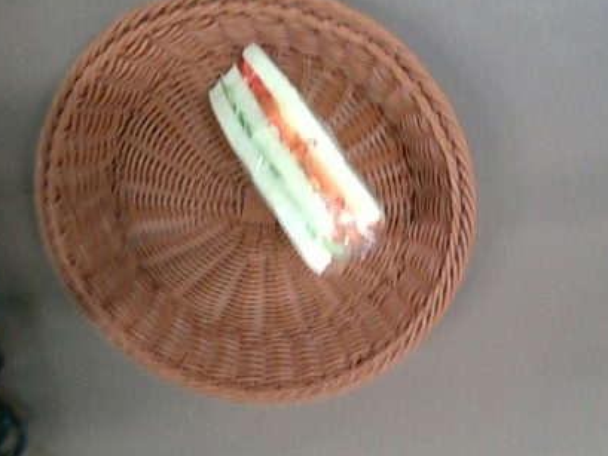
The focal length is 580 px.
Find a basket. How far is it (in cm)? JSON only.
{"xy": [146, 254], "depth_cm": 44.5}
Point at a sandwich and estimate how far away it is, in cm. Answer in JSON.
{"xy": [293, 158], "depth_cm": 33.5}
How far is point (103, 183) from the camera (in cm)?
41.5
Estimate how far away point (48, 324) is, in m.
0.484
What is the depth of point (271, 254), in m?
0.443
